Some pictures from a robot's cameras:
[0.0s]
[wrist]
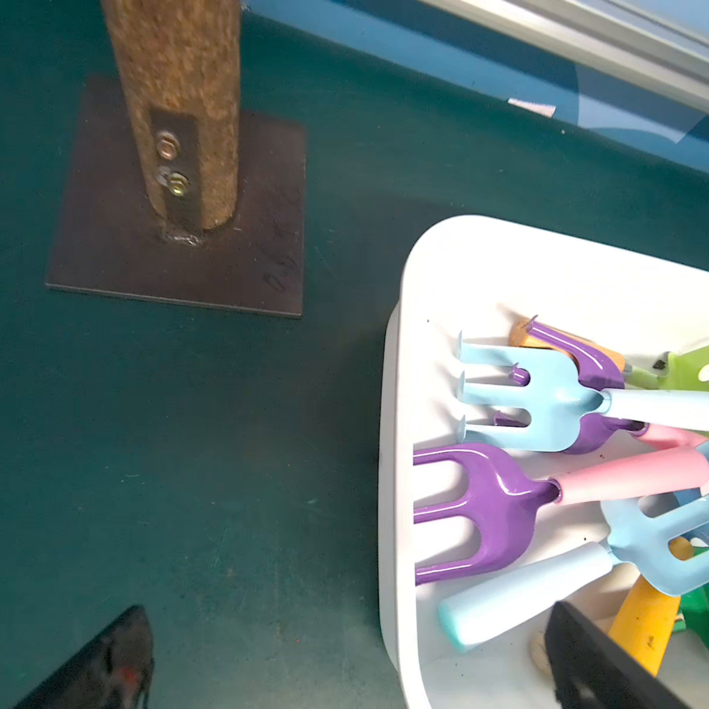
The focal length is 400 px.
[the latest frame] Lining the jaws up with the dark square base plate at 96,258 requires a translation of 0.144 m left and 0.041 m up.
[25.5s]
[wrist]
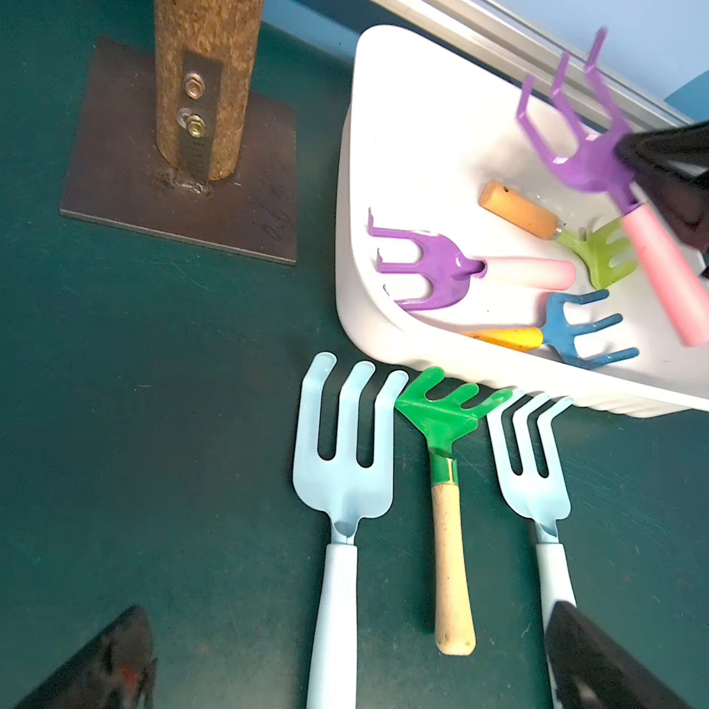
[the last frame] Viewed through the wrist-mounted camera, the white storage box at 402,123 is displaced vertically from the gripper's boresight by 0.114 m up.
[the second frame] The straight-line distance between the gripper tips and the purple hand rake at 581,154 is 0.313 m.
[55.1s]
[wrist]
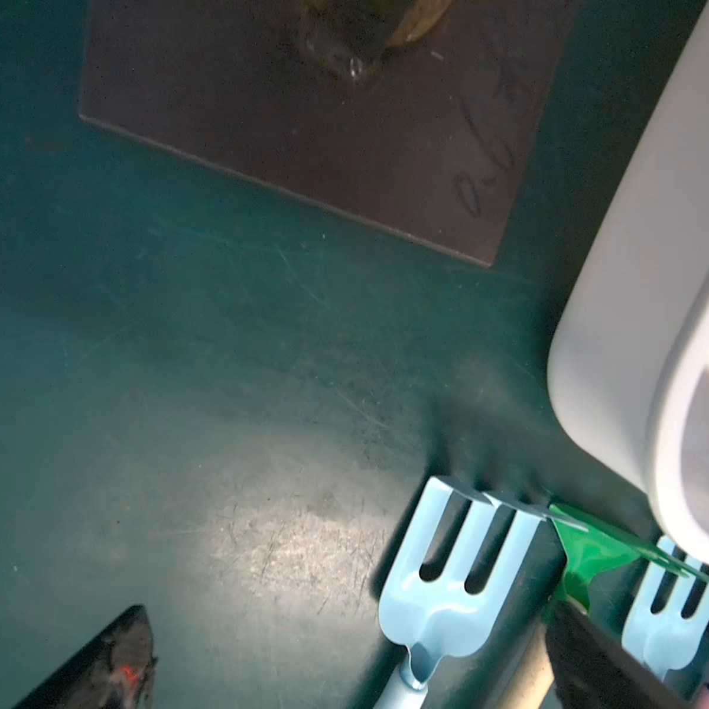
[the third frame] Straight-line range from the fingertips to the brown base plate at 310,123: 0.132 m.
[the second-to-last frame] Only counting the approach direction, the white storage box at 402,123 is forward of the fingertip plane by 0.335 m.
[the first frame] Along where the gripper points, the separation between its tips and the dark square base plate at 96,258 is 0.167 m.
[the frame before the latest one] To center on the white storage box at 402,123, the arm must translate right.
